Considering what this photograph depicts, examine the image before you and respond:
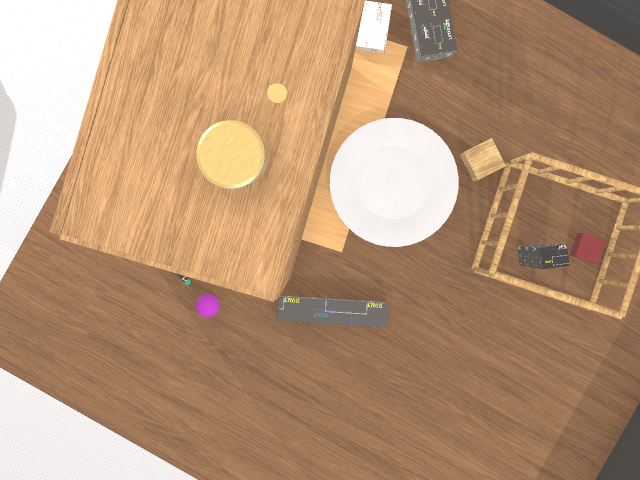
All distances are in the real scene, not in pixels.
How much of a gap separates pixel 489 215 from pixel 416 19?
374mm

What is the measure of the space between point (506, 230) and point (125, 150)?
26.25 inches

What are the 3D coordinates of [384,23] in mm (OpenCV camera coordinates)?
(116, -388, 1827)

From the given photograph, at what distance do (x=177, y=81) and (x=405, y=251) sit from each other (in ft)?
2.275

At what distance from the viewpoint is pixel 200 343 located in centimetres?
186.2

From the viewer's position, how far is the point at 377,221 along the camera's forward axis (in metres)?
1.851

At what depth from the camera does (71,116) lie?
2.577 metres

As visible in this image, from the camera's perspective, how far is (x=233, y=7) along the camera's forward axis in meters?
1.296

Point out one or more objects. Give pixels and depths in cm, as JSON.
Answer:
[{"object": "cube", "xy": [482, 160], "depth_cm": 180.4}, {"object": "ball", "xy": [207, 305], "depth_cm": 181.9}]

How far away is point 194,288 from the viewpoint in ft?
6.106

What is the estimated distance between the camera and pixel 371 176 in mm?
1853

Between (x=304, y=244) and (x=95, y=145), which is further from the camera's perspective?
(x=304, y=244)

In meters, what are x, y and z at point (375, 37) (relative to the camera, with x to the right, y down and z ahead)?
(0.100, -0.363, 1.827)

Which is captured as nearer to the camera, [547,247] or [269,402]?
[547,247]

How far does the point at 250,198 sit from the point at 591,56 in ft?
2.807

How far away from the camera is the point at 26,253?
6.104 feet

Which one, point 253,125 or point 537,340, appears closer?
point 253,125

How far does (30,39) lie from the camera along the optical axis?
101.39 inches
